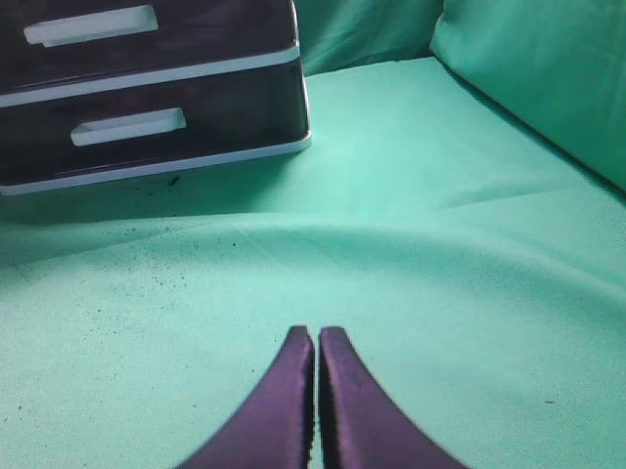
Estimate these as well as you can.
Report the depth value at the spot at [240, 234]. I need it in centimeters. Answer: 40.1 centimeters
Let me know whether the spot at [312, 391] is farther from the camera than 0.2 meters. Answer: no
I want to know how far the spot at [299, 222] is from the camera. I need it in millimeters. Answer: 402 millimeters
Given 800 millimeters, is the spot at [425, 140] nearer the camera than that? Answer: yes
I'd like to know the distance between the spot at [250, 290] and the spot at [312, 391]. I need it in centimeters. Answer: 25.3 centimeters
